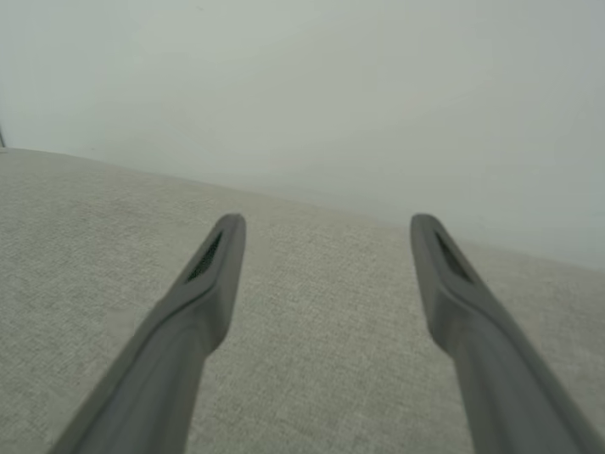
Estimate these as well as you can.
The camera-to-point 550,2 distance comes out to 347 millimeters.
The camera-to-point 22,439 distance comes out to 151 millimeters.
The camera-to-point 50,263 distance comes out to 254 millimeters.
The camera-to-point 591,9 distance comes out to 335 millimeters.
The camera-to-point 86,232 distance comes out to 291 millimeters.
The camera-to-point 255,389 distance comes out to 170 millimeters.
